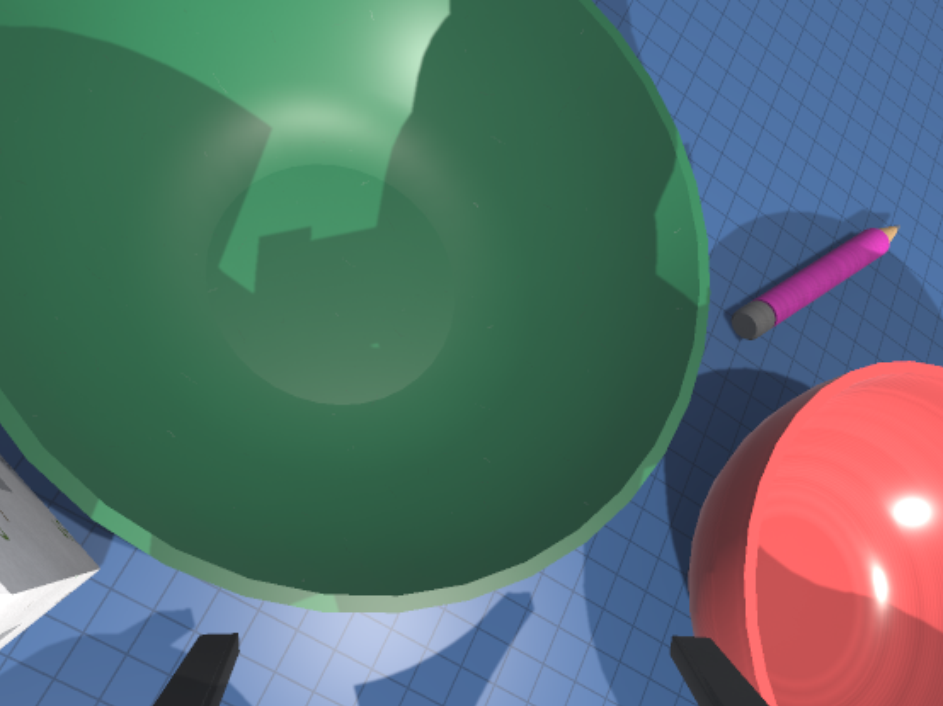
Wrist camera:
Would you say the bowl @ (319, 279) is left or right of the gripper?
left
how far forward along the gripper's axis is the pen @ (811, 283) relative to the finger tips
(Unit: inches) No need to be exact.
4 inches
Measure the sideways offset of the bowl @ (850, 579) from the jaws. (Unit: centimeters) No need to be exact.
right: 13 centimeters
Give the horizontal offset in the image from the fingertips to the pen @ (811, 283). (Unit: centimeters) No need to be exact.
right: 12 centimeters
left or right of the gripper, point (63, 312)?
left
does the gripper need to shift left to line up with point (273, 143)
yep
